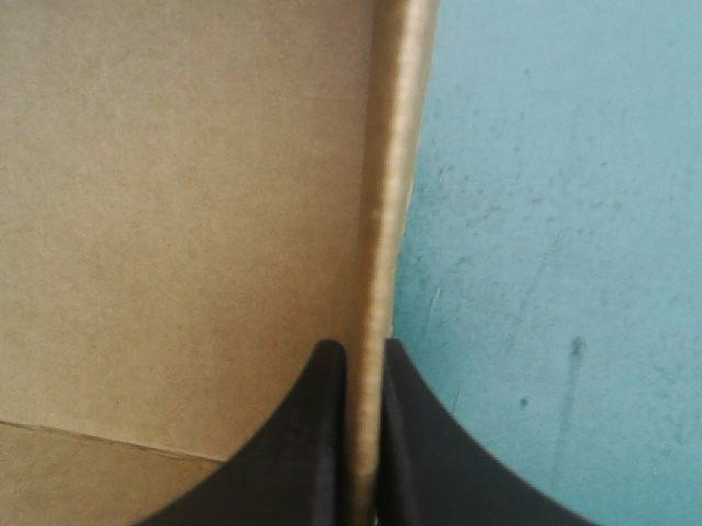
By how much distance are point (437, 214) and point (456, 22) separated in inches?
4.15

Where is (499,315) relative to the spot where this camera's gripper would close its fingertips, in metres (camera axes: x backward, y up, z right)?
(-0.151, -0.007, 0.074)

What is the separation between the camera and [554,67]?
11.35 inches

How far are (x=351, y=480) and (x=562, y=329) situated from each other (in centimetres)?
20.1

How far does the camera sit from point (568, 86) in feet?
0.940

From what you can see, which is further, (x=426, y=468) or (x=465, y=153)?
(x=465, y=153)

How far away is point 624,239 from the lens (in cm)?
27.4

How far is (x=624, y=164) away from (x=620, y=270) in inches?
2.13

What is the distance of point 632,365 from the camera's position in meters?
0.266

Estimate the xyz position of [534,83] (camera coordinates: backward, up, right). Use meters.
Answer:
(-0.288, 0.081, 0.097)

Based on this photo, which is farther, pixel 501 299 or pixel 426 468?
pixel 501 299

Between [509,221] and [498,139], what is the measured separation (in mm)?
44

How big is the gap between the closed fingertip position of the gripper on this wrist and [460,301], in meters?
0.162

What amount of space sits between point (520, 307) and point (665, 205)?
3.51 inches

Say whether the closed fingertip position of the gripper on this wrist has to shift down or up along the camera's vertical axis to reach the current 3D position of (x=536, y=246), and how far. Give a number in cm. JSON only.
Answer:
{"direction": "up", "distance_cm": 2.8}

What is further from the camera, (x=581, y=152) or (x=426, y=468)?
(x=581, y=152)

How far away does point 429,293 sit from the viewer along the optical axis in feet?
0.907

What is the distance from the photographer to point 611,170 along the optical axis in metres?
0.279

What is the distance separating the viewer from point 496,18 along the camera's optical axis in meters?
0.293

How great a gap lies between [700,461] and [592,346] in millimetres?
71

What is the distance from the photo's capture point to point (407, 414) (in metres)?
0.087

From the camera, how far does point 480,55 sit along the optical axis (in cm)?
29.1

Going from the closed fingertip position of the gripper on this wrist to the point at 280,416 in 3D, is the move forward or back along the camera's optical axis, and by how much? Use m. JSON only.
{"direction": "back", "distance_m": 0.035}

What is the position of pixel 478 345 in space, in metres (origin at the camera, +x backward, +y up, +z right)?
(-0.272, -0.054, 0.064)

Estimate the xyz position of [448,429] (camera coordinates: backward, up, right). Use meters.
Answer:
(-0.083, -0.029, 0.015)
